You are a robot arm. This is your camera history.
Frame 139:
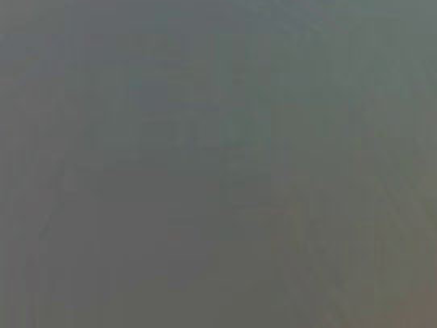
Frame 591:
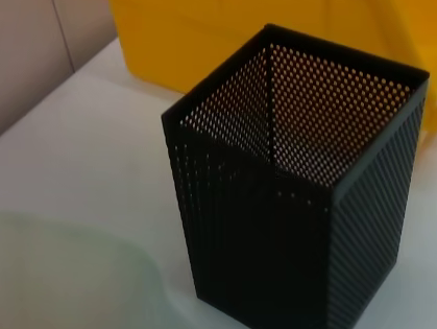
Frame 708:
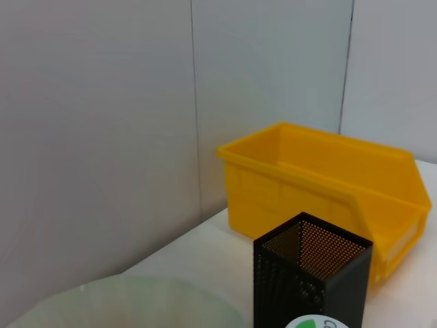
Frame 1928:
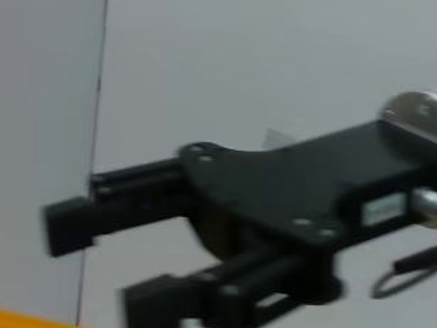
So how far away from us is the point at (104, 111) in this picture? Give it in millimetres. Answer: Its depth is about 903 millimetres.
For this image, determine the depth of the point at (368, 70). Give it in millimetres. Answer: The camera is 833 millimetres from the point at (368, 70).
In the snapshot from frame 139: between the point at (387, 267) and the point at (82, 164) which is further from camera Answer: The point at (387, 267) lies farther out.
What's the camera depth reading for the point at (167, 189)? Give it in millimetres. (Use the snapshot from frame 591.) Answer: The depth is 358 millimetres.
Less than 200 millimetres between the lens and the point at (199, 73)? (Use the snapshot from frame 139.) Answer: nope
